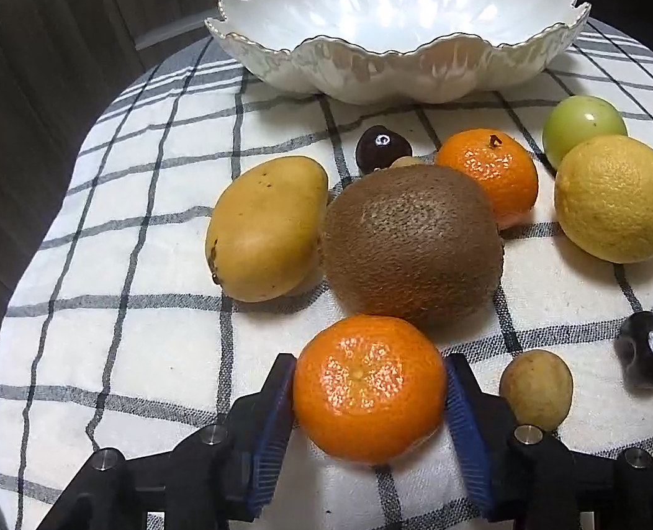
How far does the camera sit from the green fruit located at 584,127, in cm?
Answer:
It's 14 cm away.
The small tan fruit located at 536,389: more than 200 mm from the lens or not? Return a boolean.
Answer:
false
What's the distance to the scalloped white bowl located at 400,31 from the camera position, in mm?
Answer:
Depth: 298 mm.
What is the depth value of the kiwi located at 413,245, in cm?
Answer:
Approximately 11 cm.
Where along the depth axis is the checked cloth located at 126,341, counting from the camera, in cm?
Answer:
That's 16 cm.
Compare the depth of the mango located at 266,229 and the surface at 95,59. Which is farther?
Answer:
the surface at 95,59
